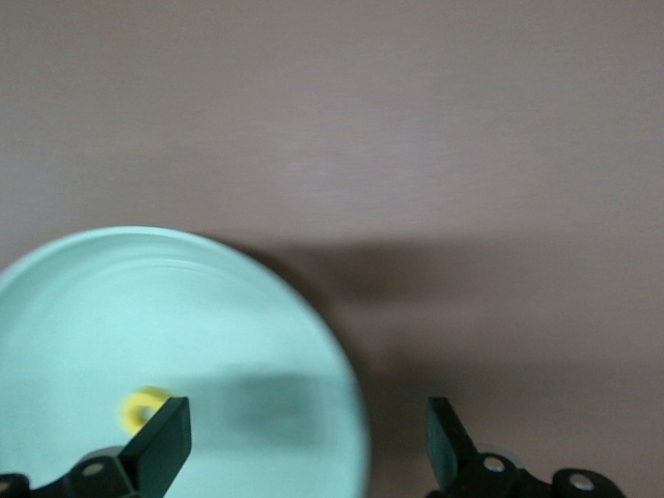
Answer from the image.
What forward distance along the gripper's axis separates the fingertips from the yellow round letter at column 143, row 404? 3 centimetres
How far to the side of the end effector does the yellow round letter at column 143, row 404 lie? left 9 centimetres
